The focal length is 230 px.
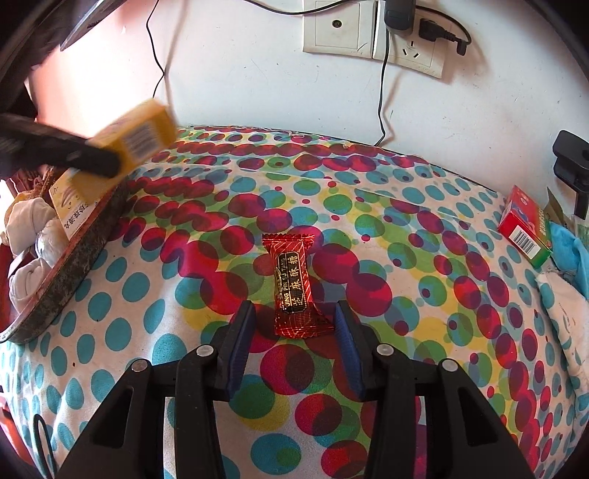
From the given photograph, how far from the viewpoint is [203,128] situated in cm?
30.8

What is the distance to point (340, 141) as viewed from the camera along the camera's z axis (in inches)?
10.50

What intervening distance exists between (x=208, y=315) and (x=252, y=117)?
29.5 cm

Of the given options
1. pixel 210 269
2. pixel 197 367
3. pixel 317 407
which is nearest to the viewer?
pixel 197 367

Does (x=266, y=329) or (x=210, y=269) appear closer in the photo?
(x=266, y=329)

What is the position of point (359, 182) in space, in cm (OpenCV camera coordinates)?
(6.4, -6.6, 20.9)

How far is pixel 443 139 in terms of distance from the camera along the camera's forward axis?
0.724 ft

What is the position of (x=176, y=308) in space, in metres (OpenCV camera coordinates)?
(-0.070, 0.035, 0.119)

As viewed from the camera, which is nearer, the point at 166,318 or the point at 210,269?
the point at 166,318

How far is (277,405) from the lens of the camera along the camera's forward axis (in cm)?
9.5

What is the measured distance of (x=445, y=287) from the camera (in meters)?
0.135

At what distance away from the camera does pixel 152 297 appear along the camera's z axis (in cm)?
13.1

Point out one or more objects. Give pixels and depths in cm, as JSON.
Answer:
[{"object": "red candy wrapper", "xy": [295, 287], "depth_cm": 11.8}]

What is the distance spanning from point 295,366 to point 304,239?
0.074 metres

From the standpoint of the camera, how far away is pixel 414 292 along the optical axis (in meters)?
0.134

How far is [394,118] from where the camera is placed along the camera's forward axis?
231 mm

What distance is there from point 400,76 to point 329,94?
0.313 ft

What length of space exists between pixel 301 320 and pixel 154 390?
3.12 inches
